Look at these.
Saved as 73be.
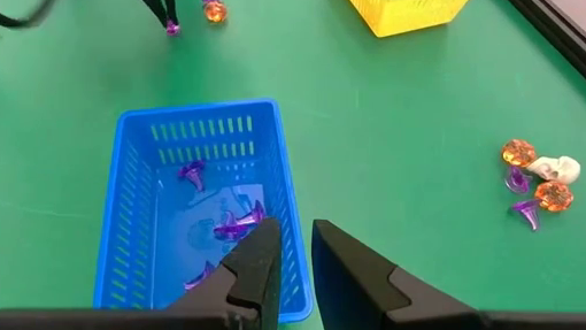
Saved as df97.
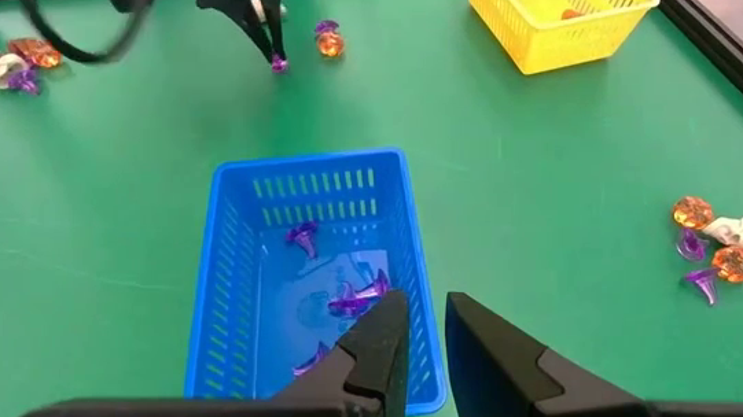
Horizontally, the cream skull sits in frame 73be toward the right.
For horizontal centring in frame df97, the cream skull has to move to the left.
